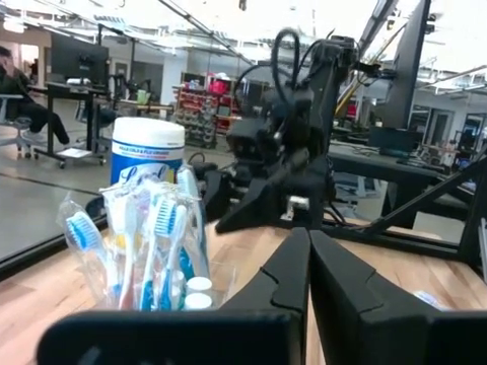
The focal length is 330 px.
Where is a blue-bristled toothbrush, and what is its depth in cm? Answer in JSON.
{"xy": [84, 233], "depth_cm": 24.7}
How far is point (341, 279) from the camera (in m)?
0.071
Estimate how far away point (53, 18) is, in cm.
412.9
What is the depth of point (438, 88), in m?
3.576
